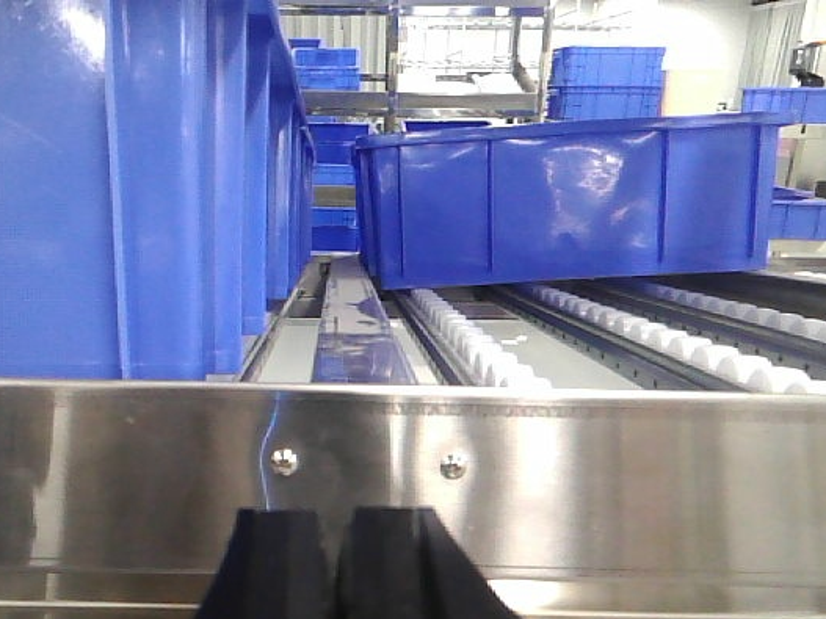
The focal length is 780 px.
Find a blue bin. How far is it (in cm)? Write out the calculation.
Position in the image: (601, 196)
Endpoints: (361, 212), (771, 189)
Size in the image = √((771 − 361)² + (212 − 189)²) = 411 px
True size ≈ 44.2 cm
Depth = focal length × true size / size in the image = 780 × 44.2 / 411 = 83.9 cm
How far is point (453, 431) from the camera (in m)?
0.261
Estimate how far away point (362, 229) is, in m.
0.907
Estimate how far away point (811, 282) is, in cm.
78.6
